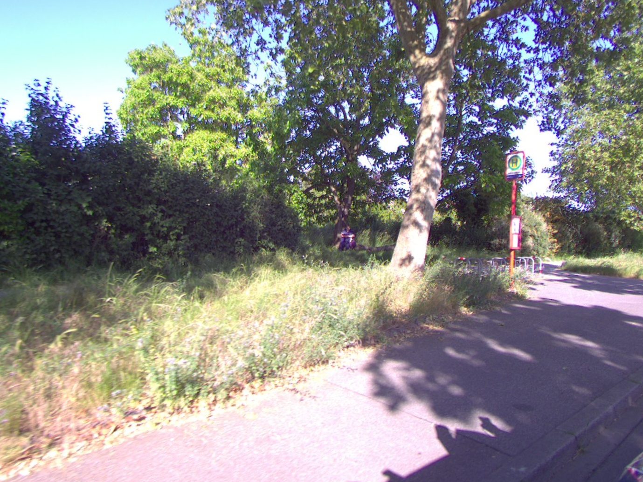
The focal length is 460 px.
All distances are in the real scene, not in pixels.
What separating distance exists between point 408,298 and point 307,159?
16358 mm

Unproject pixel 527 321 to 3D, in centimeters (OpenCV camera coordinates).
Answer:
(326, 124, 782)

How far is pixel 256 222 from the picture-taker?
12.3 meters

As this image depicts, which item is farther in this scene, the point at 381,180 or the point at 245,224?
the point at 381,180

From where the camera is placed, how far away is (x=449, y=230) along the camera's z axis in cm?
2608

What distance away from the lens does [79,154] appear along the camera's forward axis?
30.4 ft

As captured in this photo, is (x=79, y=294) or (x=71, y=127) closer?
(x=79, y=294)

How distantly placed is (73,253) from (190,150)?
856 inches

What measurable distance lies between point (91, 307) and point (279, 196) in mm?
9294

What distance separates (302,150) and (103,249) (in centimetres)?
1311

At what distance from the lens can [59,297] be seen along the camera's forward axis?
214 inches

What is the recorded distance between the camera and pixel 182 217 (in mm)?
10487

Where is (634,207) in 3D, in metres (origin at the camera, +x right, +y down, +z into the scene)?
(15.78, -1.65, 25.50)

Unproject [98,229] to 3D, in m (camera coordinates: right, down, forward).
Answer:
(-4.76, -0.24, 9.41)

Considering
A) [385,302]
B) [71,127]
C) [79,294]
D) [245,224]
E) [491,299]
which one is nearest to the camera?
[79,294]

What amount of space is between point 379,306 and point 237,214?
19.4ft

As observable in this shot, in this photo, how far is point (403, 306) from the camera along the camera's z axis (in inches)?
281

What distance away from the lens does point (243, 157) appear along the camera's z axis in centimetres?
3142

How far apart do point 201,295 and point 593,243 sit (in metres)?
34.2

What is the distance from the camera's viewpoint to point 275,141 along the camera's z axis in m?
18.7

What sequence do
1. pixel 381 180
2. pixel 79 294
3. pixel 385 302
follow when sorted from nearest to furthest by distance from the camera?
pixel 79 294
pixel 385 302
pixel 381 180

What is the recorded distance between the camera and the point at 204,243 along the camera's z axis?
11185mm

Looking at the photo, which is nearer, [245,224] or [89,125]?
[89,125]
